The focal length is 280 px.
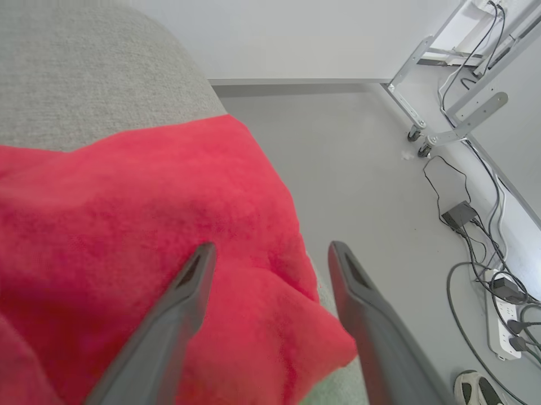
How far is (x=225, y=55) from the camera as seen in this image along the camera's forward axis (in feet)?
1.92

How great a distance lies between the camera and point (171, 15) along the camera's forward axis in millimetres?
465

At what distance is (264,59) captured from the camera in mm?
637

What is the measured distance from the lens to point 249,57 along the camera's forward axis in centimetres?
61.4

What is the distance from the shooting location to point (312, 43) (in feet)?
2.17

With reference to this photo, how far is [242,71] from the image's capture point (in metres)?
0.64
